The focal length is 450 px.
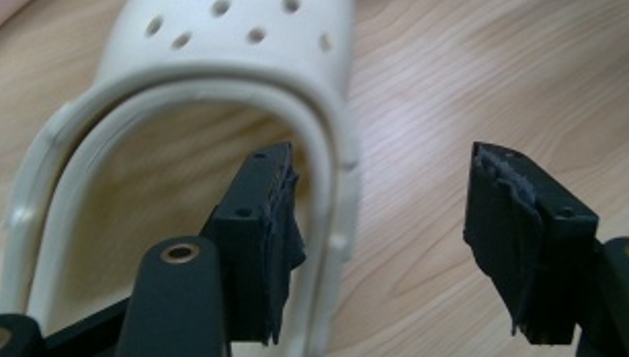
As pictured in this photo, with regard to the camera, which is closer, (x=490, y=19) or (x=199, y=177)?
(x=199, y=177)

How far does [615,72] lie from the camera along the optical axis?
10.11 inches

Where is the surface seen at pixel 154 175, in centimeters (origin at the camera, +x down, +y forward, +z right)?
(-0.1, 20.0, -7.0)

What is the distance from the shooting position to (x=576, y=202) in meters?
0.074

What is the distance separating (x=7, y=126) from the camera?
0.669ft

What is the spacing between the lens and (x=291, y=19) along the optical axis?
0.160 m

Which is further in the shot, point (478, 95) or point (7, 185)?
point (478, 95)

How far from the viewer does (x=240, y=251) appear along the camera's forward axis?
7.6 centimetres

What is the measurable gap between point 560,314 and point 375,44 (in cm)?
19.5

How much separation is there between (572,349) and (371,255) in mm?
99

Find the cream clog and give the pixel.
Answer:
(242, 50)

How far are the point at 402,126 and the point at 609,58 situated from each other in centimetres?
14.8

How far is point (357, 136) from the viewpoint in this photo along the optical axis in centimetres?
22.1

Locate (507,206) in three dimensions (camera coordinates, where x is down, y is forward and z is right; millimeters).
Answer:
(5, 85, 38)

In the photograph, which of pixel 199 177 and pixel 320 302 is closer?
pixel 320 302

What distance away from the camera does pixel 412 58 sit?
24.3 cm

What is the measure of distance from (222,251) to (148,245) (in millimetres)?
127

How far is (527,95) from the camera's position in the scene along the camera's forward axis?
243mm
